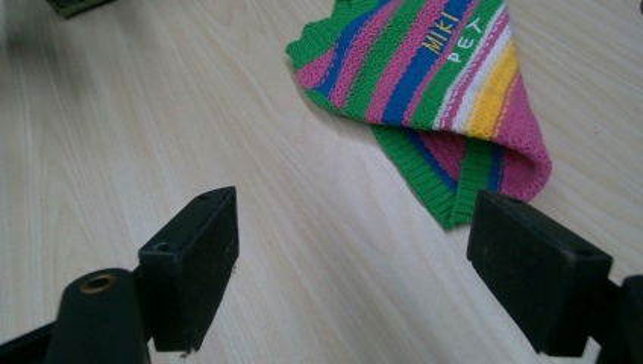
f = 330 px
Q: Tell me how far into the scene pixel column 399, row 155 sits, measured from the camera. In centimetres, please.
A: 20.8 cm.
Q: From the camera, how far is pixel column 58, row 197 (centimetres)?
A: 22.8 cm.
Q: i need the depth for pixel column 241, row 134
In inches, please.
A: 9.2 in.
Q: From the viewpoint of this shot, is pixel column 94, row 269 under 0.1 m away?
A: No.
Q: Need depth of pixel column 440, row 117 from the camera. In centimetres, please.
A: 18.5 cm.
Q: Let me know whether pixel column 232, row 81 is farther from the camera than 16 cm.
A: Yes.
